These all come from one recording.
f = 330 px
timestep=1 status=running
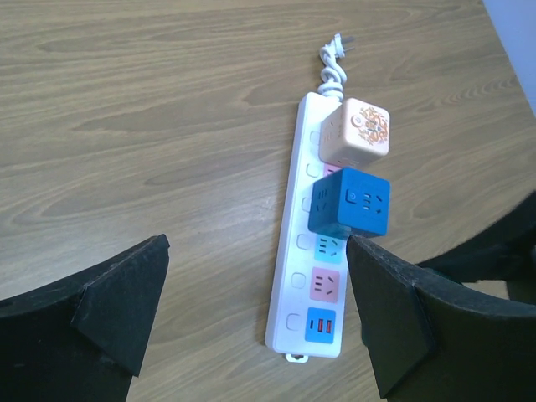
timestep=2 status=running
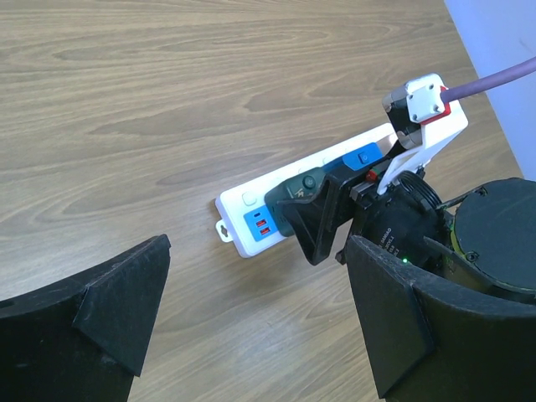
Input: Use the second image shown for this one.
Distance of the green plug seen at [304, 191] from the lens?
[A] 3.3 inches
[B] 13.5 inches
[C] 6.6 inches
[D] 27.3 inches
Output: B
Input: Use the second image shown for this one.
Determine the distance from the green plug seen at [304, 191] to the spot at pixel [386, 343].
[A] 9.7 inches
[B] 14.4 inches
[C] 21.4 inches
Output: A
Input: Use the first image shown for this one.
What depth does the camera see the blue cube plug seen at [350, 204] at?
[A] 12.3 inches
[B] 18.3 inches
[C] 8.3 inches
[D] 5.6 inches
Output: A
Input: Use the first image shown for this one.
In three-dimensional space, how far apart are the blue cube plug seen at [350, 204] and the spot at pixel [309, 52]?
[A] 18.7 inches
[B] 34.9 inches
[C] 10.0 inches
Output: C
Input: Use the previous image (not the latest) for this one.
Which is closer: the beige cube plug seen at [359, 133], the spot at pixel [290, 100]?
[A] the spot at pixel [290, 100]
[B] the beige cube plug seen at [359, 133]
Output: B
